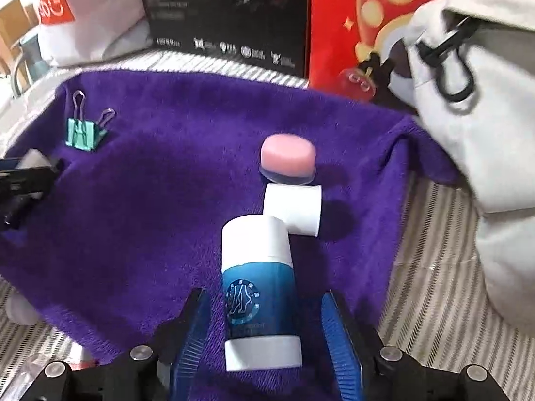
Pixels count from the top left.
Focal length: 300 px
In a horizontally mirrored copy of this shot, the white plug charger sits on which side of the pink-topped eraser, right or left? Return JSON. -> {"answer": "right"}
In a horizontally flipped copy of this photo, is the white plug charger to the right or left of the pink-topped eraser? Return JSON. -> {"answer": "right"}
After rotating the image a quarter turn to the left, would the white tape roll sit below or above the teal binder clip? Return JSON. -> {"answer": "above"}
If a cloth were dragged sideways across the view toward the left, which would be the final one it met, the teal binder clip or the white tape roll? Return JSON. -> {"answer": "the teal binder clip"}
